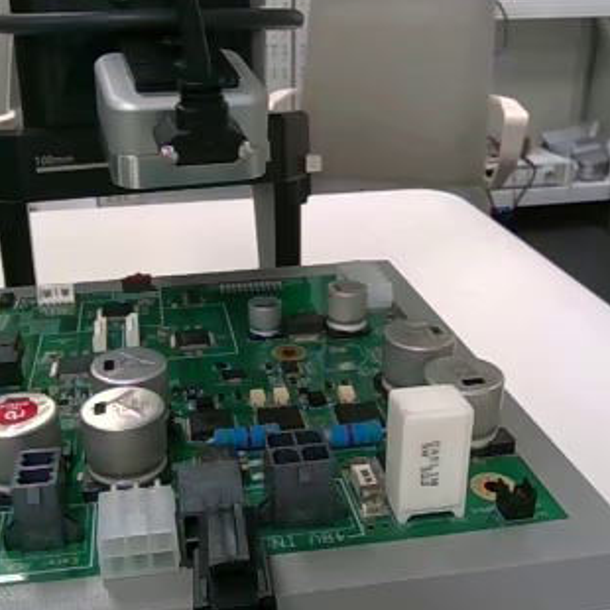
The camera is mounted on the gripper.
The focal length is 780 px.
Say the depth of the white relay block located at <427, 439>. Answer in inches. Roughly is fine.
6 inches
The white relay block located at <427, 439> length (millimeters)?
25 millimeters
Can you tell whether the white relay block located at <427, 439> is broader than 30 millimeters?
nope
